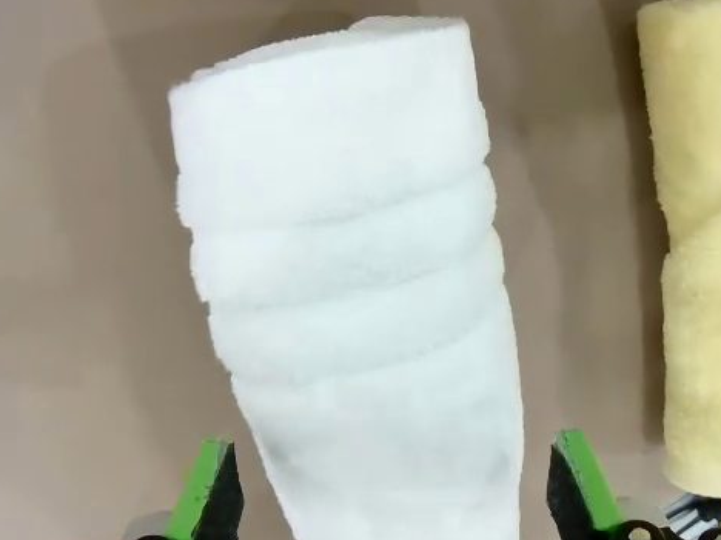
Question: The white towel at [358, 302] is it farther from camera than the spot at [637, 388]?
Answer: nope

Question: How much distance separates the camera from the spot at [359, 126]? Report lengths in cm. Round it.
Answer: Around 12cm.

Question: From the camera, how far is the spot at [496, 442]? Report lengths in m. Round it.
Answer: Looks like 0.15m.

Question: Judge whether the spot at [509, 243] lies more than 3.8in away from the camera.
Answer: yep

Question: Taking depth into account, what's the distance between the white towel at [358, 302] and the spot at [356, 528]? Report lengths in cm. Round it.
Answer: Somewhere around 7cm.

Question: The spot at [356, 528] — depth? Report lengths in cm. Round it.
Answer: Somewhere near 15cm.

